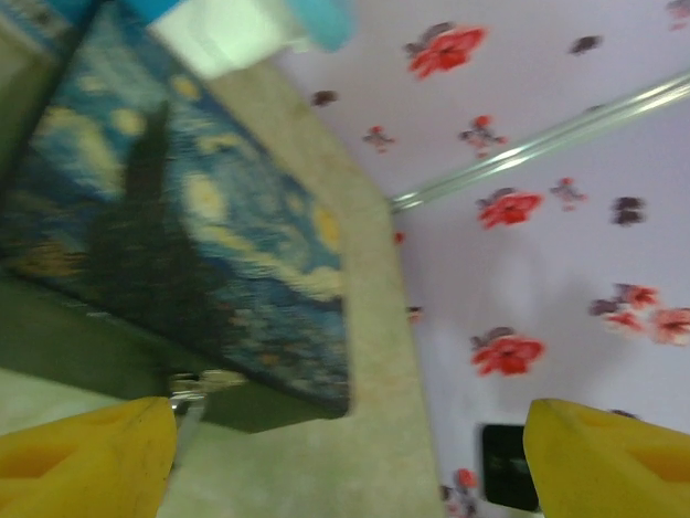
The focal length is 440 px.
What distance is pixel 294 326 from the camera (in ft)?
0.905

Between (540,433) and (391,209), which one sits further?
(391,209)

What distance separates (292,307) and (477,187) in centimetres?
68.6

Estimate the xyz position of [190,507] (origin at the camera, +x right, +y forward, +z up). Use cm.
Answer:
(-9.5, 26.4, -15.3)

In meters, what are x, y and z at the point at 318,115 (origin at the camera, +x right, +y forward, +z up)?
(-0.044, 0.720, 0.238)

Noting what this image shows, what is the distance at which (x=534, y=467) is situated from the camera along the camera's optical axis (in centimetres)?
9.0

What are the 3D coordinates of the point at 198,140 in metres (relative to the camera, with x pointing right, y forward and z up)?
(-0.086, 0.252, 0.069)

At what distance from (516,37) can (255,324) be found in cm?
62.4

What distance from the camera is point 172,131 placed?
235mm

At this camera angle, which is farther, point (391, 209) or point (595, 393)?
point (391, 209)

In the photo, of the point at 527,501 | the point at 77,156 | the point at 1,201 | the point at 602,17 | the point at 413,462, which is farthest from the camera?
the point at 602,17

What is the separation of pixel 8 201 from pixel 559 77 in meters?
0.792

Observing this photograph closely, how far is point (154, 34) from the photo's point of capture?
9.75 inches

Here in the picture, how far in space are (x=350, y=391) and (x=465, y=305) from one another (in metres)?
0.529

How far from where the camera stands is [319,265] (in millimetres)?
335

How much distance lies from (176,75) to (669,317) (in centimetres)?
71.8

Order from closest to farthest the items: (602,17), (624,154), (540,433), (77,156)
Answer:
1. (540,433)
2. (77,156)
3. (602,17)
4. (624,154)

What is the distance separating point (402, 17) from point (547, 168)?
0.406m

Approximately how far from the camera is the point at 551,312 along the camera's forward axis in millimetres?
716

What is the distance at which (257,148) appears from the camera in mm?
310

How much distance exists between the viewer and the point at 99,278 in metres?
0.168

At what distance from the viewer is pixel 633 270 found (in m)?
0.681

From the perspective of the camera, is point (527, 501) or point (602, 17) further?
point (602, 17)
